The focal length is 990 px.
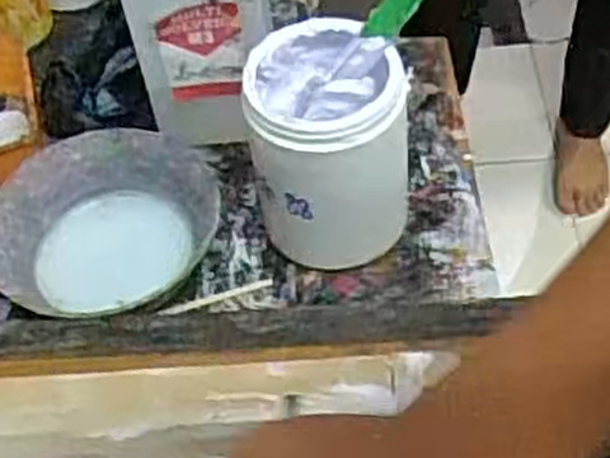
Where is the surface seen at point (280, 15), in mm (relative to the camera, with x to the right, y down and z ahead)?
(-22, -189, 885)

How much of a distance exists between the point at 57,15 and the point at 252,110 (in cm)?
39.0

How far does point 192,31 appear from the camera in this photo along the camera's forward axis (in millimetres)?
685

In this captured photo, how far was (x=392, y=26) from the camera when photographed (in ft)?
1.986

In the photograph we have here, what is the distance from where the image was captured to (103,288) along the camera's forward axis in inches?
28.04

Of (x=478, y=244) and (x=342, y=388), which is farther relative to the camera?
(x=478, y=244)

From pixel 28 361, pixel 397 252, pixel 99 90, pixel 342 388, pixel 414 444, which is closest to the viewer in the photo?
pixel 414 444

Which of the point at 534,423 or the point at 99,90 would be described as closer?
the point at 534,423

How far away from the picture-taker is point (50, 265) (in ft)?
2.324

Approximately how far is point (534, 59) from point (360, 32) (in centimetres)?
138.9

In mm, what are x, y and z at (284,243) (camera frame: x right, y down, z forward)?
(-14, 10, 665)

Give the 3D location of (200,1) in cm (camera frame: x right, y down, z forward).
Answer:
(-7.0, -15.2, 66.6)

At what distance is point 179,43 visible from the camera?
69.2cm

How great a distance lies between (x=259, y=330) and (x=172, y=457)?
0.261 ft

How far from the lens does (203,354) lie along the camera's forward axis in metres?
0.477

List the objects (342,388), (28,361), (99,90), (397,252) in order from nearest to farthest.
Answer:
(342,388) < (28,361) < (397,252) < (99,90)

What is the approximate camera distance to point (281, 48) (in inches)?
25.18

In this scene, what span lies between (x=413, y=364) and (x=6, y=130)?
497 millimetres

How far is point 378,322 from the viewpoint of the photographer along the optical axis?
0.482 metres

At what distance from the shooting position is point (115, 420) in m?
0.418

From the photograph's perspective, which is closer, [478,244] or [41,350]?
[41,350]

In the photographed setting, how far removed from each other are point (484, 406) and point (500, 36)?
169.3 cm

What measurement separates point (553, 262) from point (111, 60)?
108.1 cm
